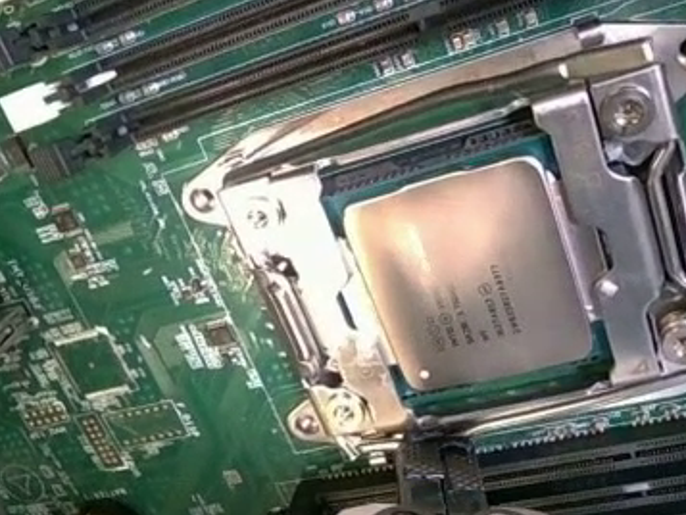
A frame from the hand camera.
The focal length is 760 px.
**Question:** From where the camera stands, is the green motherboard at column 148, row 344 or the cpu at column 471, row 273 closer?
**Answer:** cpu

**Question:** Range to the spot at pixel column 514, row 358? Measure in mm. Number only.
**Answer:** 143

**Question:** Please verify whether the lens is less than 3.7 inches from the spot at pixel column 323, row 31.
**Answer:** No

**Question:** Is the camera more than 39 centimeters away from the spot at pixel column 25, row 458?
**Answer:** No

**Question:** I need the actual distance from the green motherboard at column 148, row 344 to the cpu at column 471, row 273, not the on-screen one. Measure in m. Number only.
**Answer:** 0.077

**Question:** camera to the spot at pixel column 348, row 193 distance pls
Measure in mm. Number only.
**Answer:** 138

